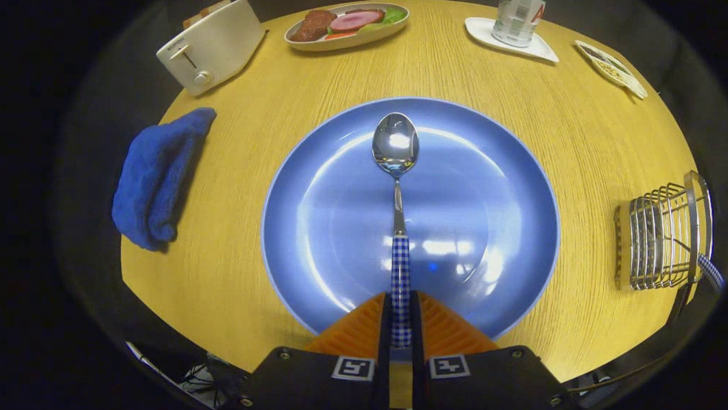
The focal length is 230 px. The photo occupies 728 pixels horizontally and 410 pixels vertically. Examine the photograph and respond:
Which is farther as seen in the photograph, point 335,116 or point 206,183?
point 206,183

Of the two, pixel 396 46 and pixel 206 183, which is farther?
pixel 396 46

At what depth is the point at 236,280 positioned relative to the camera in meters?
0.177

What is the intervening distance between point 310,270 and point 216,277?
0.109 m

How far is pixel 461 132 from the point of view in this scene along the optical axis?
0.546 ft

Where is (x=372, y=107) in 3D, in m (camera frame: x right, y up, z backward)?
(0.004, 0.089, -0.173)

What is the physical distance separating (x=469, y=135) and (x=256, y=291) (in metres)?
0.227

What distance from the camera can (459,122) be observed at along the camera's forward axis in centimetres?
16.3

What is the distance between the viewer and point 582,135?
0.157 meters

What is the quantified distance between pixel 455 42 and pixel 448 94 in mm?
149

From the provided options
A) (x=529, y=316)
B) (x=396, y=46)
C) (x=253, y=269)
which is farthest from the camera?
(x=396, y=46)

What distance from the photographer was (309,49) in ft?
0.850

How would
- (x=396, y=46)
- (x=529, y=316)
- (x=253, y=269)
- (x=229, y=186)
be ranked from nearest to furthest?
1. (x=529, y=316)
2. (x=253, y=269)
3. (x=229, y=186)
4. (x=396, y=46)

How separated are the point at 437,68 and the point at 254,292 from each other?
1.047 ft

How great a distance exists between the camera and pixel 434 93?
20.4 centimetres

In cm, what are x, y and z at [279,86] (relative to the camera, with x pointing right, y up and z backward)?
(-11.7, 17.3, -25.5)

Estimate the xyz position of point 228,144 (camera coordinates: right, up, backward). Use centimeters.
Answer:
(-16.1, 7.9, -23.3)

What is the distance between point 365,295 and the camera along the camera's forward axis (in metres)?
0.148

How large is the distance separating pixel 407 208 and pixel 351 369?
12.6 cm

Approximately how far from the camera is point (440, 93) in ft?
0.665

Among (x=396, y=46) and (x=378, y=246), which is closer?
(x=378, y=246)

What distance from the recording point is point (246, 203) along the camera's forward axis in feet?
0.652

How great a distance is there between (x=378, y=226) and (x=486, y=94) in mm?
190
